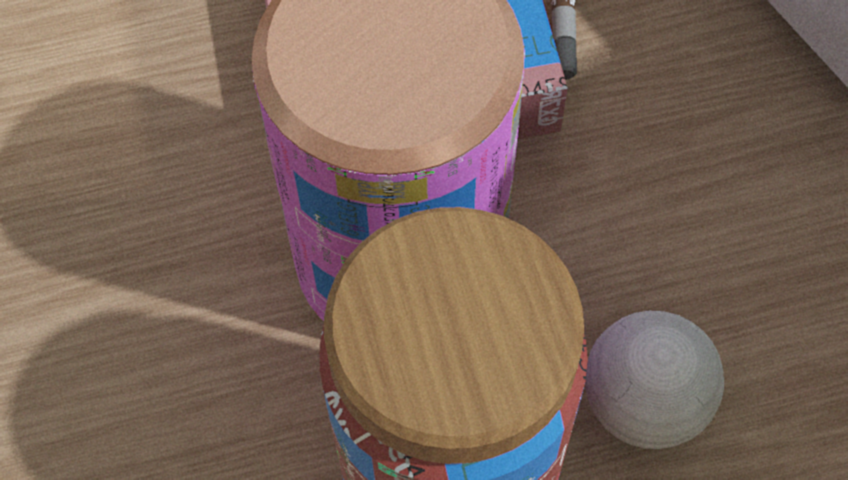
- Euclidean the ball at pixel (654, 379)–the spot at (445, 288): 10.6 cm
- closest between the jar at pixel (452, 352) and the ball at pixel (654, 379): the jar
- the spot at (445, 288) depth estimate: 30.3 cm
